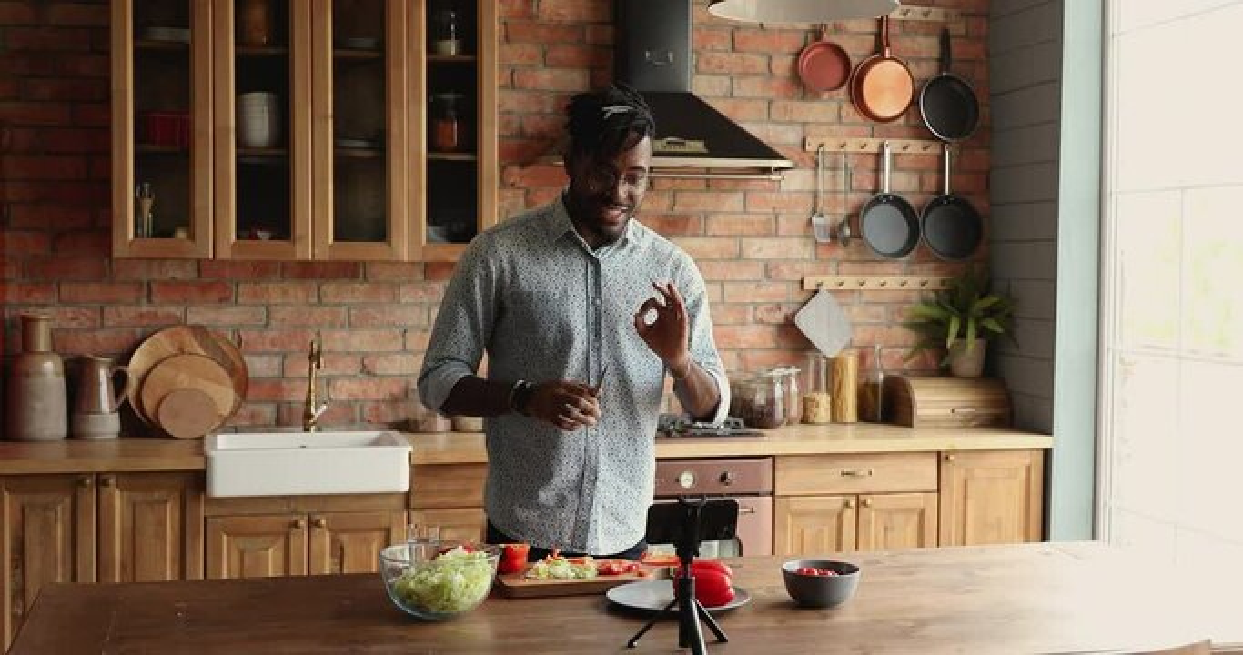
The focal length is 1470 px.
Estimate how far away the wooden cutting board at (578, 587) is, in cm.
260.6
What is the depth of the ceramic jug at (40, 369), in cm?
437.5
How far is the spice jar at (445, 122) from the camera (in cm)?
452.3
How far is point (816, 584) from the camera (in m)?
2.531
